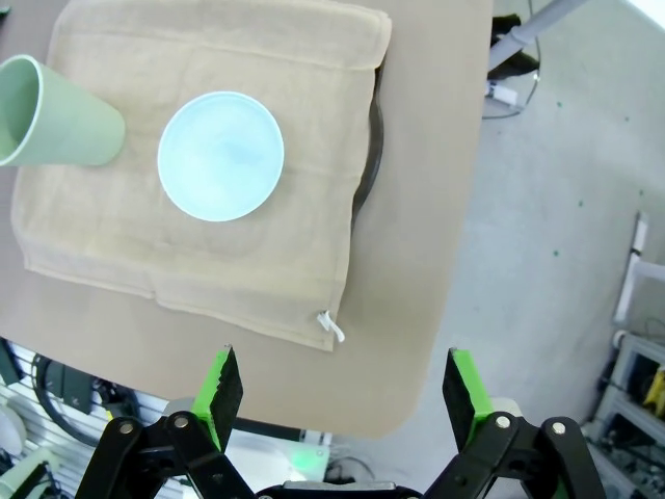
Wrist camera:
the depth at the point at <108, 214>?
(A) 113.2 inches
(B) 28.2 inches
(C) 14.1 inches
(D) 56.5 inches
C
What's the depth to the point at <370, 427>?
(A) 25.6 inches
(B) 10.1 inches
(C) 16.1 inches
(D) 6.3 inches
C
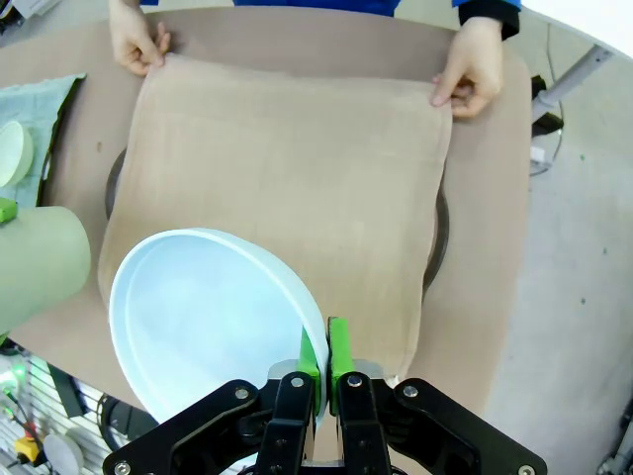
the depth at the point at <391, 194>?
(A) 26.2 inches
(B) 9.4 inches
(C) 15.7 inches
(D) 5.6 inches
C
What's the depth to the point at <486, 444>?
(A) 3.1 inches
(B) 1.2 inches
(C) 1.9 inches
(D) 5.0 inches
A
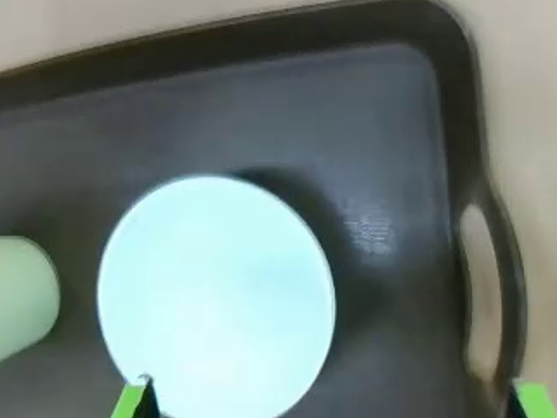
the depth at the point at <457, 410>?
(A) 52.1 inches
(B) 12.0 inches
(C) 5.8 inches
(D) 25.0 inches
B
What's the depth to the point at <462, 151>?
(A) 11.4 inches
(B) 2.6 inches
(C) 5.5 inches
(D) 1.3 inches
A
